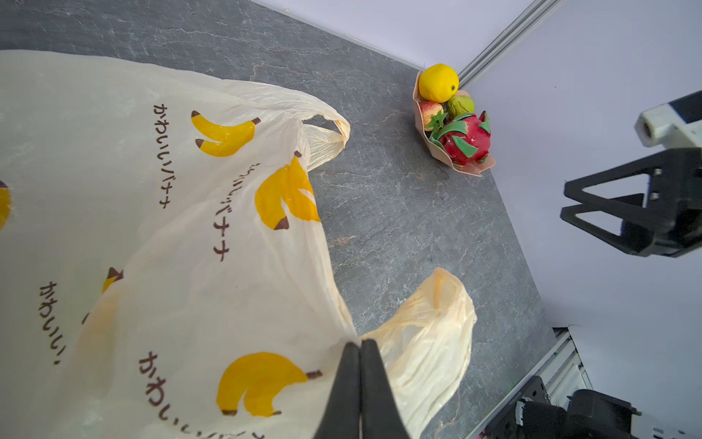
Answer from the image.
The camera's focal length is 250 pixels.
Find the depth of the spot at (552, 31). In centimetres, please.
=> 61.3 centimetres.
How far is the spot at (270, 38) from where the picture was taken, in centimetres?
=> 41.7 centimetres.
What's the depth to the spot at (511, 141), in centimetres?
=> 69.8 centimetres.
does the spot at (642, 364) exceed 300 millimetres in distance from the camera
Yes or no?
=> Yes.
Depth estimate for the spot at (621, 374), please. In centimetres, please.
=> 56.1 centimetres.
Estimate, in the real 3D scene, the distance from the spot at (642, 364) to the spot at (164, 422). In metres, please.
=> 0.854 metres.
